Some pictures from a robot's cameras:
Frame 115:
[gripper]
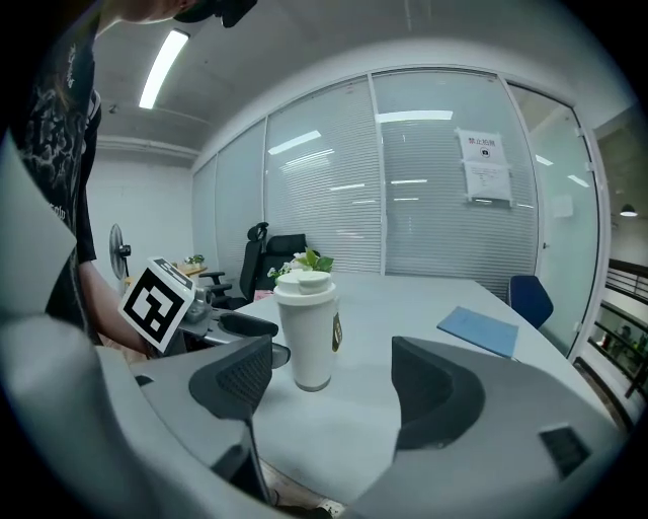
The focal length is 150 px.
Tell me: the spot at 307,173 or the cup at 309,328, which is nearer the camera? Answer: The cup at 309,328.
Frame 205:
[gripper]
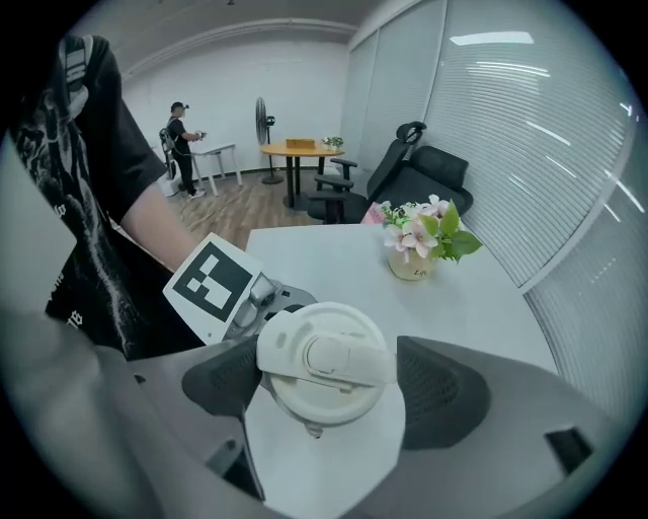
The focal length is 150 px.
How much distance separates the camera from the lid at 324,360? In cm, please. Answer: 8.2 cm.
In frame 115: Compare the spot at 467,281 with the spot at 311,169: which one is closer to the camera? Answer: The spot at 467,281.
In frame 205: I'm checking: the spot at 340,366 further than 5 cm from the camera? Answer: Yep.
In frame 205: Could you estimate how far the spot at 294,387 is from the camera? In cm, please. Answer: 7.6 cm.
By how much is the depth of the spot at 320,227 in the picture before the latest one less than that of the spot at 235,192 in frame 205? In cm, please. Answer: 112.3 cm.
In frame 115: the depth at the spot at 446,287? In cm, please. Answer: 67.4 cm.
